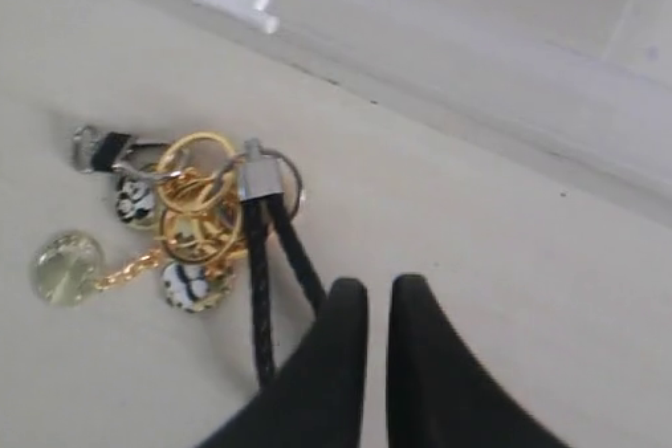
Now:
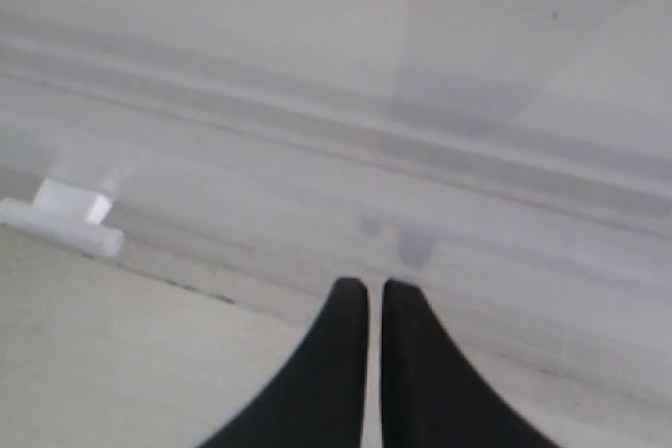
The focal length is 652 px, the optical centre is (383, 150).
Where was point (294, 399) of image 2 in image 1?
on the gripper
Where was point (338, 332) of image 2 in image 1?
on the gripper
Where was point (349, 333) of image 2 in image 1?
on the gripper
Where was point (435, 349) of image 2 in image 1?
on the gripper
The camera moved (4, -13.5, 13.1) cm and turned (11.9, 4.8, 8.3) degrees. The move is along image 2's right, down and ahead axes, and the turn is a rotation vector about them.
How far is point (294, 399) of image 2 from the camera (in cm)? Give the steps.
In image 1: it moves with the camera, so can't triangulate
Estimated depth ≈ 7.8 cm
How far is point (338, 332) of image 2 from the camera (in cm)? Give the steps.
In image 1: it moves with the camera, so can't triangulate
Estimated depth ≈ 9.4 cm
